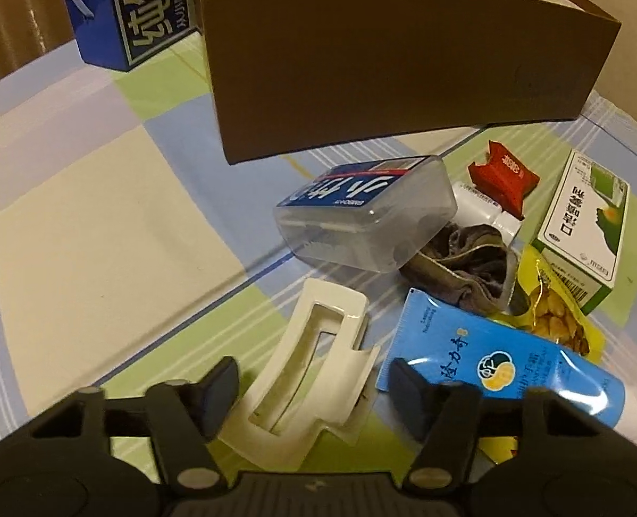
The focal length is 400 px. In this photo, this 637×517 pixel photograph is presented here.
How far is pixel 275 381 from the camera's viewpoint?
15.5cm

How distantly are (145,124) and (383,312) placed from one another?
23.4 cm

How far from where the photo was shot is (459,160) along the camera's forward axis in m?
0.272

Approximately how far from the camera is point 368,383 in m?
0.179

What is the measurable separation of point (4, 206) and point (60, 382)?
165mm

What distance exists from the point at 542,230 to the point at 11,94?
53.1cm

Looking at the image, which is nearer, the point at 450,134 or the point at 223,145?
the point at 223,145

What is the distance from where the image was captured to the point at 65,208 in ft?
0.767

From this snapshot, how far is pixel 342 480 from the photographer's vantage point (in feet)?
0.197

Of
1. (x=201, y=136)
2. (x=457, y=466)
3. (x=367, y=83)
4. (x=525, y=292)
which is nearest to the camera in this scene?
(x=457, y=466)

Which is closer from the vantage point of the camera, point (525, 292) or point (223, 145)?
point (525, 292)

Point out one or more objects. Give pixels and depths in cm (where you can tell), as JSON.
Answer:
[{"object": "blue tube", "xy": [500, 367], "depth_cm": 15.9}, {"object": "clear plastic case", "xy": [367, 213]}, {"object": "yellow snack packet", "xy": [559, 314], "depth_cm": 17.5}, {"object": "dark scrunchie", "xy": [468, 261], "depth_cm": 17.2}, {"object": "green-and-white medicine box", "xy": [585, 218], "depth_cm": 20.4}, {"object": "red sachet", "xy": [503, 173], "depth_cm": 23.2}]

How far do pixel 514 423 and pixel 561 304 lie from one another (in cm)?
12.7

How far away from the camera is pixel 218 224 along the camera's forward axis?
9.04 inches

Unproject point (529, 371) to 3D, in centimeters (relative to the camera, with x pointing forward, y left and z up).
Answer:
(15.6, -9.5, -5.0)

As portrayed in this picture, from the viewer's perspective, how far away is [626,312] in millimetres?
200

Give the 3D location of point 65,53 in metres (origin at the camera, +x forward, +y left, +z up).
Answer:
(0.379, 0.321, 0.264)

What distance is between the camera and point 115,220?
0.229 m
